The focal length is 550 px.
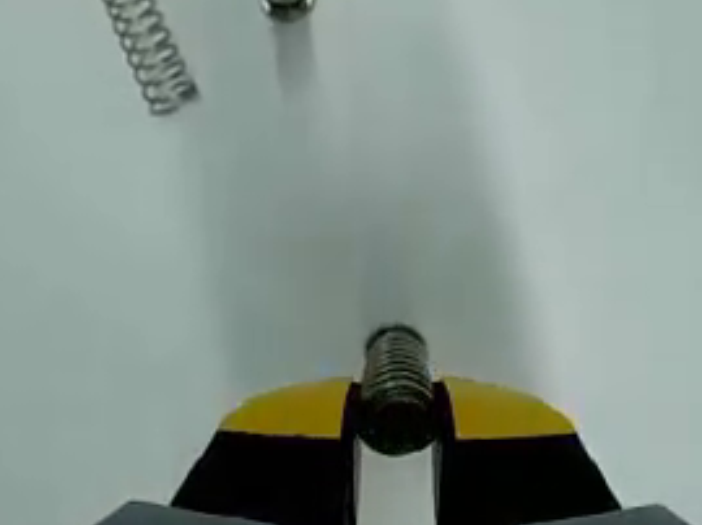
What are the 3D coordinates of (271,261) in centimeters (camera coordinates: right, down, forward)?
(-2.2, 0.0, 15.2)

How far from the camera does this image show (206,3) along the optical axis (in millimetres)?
150

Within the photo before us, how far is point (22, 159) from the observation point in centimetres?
15.5

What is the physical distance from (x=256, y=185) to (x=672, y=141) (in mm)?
126

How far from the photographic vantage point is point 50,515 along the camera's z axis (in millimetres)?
161

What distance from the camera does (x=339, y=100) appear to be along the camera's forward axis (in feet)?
0.490

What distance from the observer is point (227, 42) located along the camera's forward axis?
0.150 metres

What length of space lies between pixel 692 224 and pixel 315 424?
0.126 m

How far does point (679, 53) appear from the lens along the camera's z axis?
0.472 feet

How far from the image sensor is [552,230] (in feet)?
0.486

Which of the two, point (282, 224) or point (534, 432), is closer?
point (534, 432)

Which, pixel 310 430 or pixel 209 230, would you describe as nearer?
pixel 310 430

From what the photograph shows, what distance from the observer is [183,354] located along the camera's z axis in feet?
0.509

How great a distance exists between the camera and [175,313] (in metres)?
0.154

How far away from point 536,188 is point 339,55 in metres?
0.068

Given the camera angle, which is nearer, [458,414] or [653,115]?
[458,414]

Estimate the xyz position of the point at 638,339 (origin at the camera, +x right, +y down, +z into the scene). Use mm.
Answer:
(84, 26, 149)

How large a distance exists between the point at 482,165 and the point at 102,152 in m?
0.113

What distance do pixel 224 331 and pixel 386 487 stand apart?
0.065 metres

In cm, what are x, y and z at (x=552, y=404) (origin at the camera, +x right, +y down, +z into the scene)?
(5.7, 4.3, 15.1)

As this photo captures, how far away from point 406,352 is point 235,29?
0.339ft
